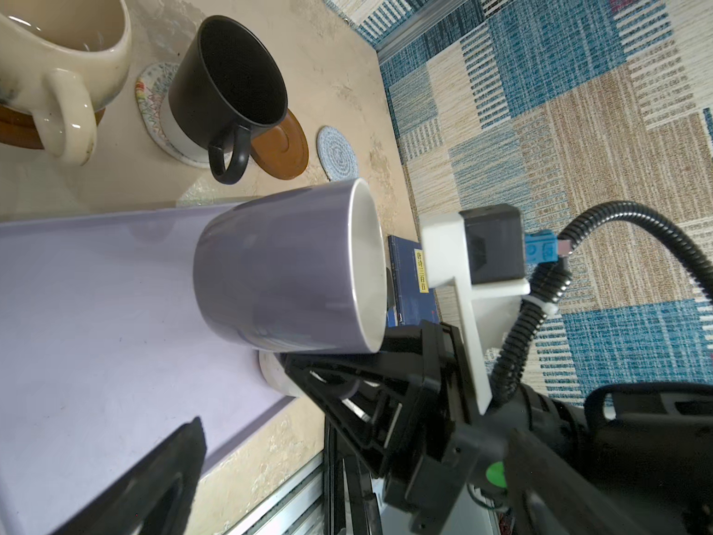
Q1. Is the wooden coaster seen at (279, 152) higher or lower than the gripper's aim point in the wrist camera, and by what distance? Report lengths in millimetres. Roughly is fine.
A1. up by 30 millimetres

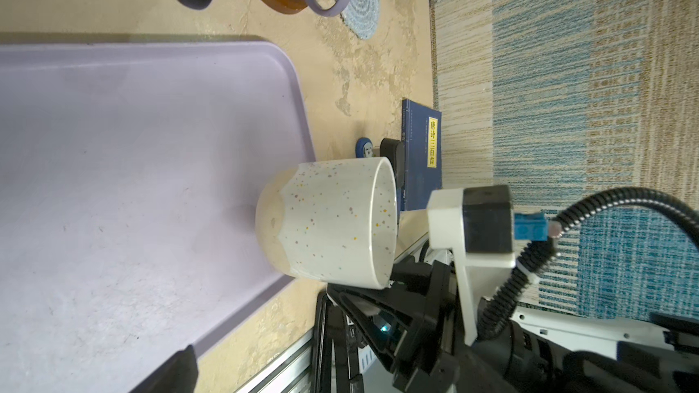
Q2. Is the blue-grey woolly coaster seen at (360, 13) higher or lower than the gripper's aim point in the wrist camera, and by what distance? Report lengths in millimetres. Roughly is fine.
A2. up by 145 millimetres

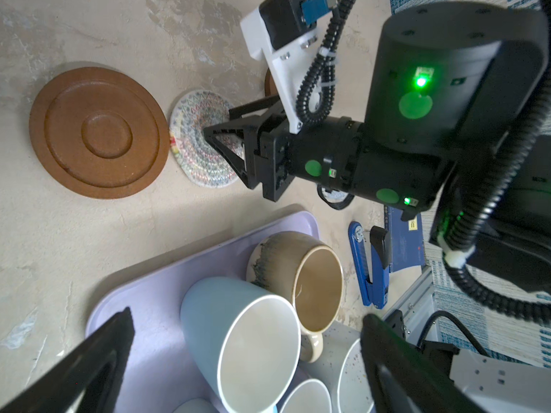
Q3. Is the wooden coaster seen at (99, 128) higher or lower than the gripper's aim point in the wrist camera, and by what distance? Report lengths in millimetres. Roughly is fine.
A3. up by 38 millimetres

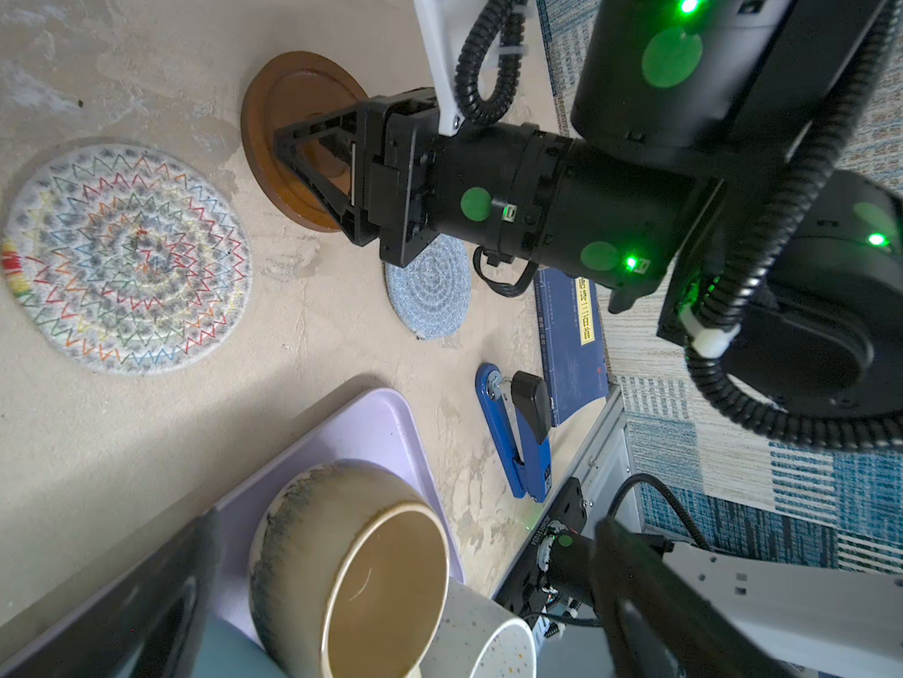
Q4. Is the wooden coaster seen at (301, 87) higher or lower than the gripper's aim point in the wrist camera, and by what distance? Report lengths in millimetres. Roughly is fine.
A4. up by 99 millimetres

